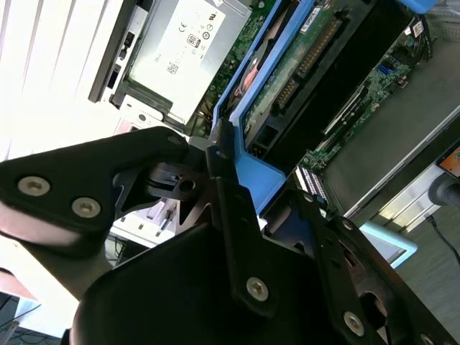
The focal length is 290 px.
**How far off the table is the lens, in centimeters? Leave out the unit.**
45

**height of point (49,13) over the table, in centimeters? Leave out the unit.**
0

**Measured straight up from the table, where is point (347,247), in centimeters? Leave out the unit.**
38

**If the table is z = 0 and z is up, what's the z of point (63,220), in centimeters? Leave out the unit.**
41

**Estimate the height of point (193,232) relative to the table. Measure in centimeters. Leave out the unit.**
40

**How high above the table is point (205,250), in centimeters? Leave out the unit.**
40

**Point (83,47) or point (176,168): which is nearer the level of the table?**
point (83,47)

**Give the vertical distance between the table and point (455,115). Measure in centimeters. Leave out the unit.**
17

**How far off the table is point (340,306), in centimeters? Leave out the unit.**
41

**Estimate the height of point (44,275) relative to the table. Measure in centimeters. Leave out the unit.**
41

